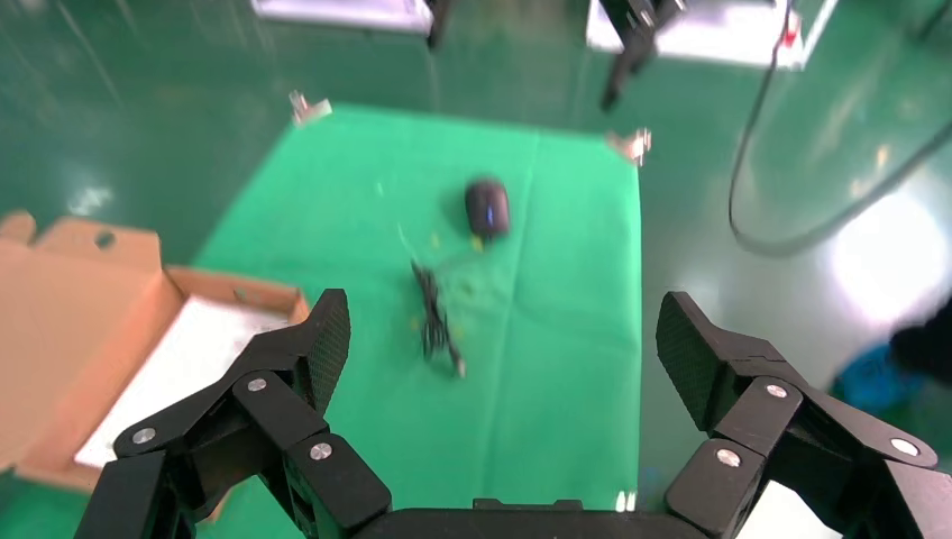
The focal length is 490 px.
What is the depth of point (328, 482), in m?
0.08
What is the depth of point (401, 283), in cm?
58.8
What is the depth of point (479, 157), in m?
0.71
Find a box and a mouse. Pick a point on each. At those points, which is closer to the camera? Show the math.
Box: pixel (66, 326), depth ≈ 53.1 cm
Mouse: pixel (488, 206), depth ≈ 61.6 cm
Depths: 53.1 < 61.6
Closer: box
